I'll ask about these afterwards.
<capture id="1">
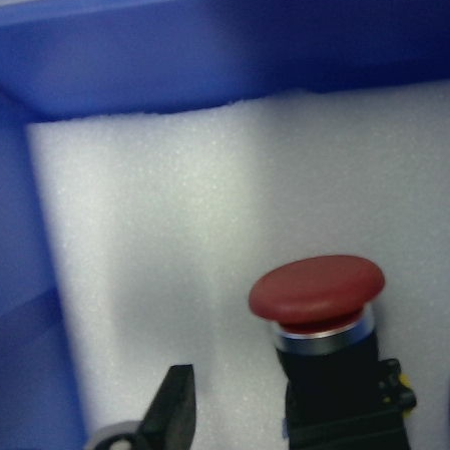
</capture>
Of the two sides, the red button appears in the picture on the right.
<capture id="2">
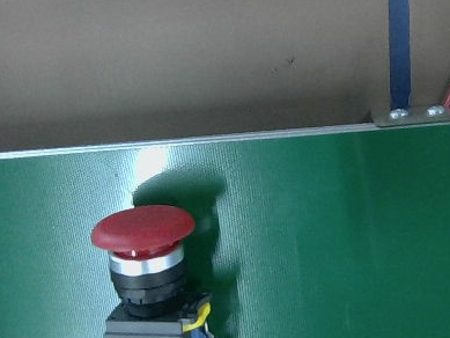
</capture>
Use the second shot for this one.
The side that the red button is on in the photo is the left.
